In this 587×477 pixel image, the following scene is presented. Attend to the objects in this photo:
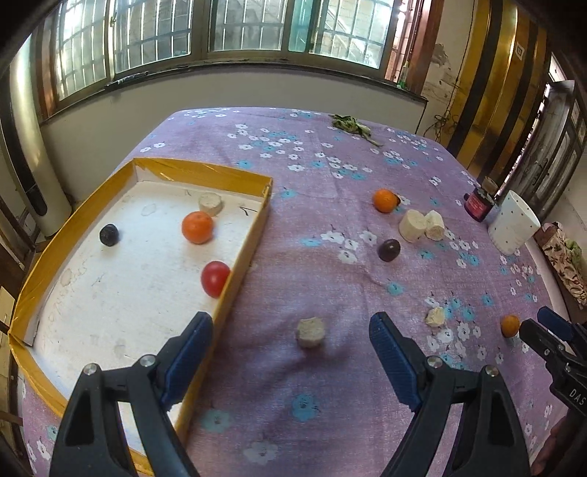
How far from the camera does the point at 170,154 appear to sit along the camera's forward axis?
35.3 cm

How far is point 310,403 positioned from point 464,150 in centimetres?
159.9

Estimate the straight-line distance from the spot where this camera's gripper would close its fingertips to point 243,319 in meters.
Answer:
0.08

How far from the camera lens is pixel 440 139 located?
1171 millimetres

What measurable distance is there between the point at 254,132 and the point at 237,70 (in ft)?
2.81

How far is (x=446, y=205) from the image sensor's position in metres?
0.36

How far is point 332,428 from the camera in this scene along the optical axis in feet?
0.45

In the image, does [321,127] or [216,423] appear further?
[321,127]

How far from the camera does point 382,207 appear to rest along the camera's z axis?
11.62 inches

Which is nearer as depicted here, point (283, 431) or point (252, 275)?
point (283, 431)

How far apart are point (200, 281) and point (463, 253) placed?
370 mm

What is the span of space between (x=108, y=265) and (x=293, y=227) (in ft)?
0.74

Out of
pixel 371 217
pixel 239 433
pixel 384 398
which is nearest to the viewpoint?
pixel 239 433

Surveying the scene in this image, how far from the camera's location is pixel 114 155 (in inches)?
42.92

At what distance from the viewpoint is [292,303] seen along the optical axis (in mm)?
207

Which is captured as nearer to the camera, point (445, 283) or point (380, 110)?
point (445, 283)

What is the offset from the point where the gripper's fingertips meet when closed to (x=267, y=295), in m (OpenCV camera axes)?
(-0.021, 0.005, 0.079)

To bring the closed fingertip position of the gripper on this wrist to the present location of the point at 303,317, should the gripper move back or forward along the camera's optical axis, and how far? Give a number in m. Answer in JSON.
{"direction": "forward", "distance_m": 0.069}

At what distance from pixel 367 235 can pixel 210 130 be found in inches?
15.17

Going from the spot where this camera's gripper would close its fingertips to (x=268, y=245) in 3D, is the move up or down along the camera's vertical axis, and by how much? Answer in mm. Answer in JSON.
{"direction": "up", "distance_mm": 43}

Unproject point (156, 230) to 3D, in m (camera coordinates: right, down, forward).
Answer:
(-0.160, -0.026, 0.236)

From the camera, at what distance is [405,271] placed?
243 mm

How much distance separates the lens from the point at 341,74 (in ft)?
3.05

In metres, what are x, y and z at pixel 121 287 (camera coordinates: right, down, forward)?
(-0.174, 0.036, 0.183)

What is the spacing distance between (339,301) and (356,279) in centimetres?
3.4

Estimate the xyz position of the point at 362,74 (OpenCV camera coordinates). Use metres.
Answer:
(0.434, -1.071, 0.988)

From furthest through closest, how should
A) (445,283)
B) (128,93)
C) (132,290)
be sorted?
1. (128,93)
2. (445,283)
3. (132,290)
